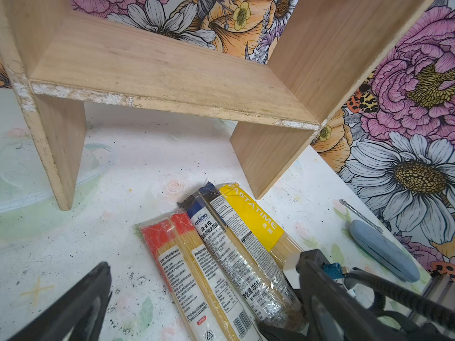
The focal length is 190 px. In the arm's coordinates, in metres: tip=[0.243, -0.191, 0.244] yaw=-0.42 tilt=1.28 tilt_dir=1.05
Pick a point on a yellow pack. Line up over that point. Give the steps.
Yellow pack: pixel (261, 224)
Going straight down, the gripper lands at: (148, 337)
Offset right in the image ≈ 0.186 m
Offset up in the image ≈ 0.164 m
Image right, in the arm's axes = (cos(yaw), sin(yaw)) = (cos(-0.42), sin(-0.42)) = (0.913, -0.408)
Image up, in the arm's axes = (-sin(yaw), cos(yaw)) = (0.408, 0.913)
Move = offset right × image right + offset up × image up = 0.186 × (0.913, -0.408) + 0.164 × (0.408, 0.913) = (0.237, 0.074) m
Target = tip + move = (0.243, -0.191) + (0.237, 0.074) = (0.480, -0.117) m
Distance to move = √(0.237² + 0.074²) = 0.248 m
Lined up before moving (within 0.02 m)? 0.248 ≥ 0.02, so no
